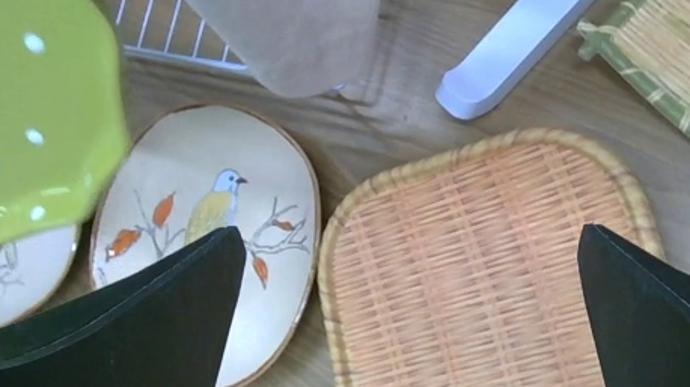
Suppose the lime-green white-dotted round plate at (33, 106) doesn't move. Would the pale plate at (178, 188) have to travel farther from the camera or closer to the camera to reach it?
[1] farther
[2] closer
[2]
If the pale plate at (178, 188) were slid to the lime-green white-dotted round plate at (33, 106), which way would it move in the image, down or up?
[1] down
[2] up
[2]
The gripper stays where it is. In which sideways direction in the picture should the pale plate at (178, 188) be moved to line up with it?
[1] right
[2] left
[1]
Is the lime-green white-dotted round plate at (33, 106) right of the claw?
[1] Yes
[2] No
[2]
